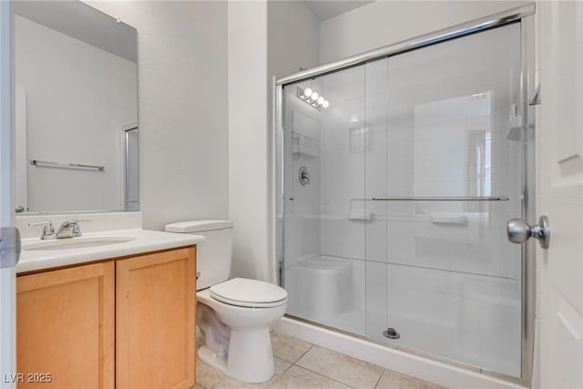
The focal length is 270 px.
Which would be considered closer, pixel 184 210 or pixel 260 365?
pixel 260 365

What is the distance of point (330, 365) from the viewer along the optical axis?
156 centimetres

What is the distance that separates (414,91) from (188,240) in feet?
6.36

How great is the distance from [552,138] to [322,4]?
257cm

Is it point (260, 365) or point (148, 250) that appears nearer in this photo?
point (148, 250)

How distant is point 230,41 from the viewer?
6.99 feet

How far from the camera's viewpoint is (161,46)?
1.69 m

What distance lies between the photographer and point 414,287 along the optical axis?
209 cm

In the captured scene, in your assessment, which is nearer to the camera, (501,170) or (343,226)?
(501,170)

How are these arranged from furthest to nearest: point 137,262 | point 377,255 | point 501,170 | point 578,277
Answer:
point 377,255 > point 501,170 > point 137,262 > point 578,277

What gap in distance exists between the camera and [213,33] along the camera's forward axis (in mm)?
2023

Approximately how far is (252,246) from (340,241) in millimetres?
827

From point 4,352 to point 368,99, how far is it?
7.57 feet

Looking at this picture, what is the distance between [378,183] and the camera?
2.26m

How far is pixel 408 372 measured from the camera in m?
1.48

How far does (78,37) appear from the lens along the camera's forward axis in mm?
1366

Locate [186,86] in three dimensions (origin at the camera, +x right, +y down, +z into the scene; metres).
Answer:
(-0.71, -0.73, 1.83)

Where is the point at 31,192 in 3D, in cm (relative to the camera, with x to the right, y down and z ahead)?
(-116, -1, 122)

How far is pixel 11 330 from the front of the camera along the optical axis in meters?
0.38

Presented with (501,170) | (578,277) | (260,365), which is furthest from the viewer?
(501,170)

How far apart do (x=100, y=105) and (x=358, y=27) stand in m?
2.21

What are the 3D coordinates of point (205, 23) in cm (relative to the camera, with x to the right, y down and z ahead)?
(-62, -123, 196)

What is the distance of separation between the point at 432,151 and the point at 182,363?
2105 mm
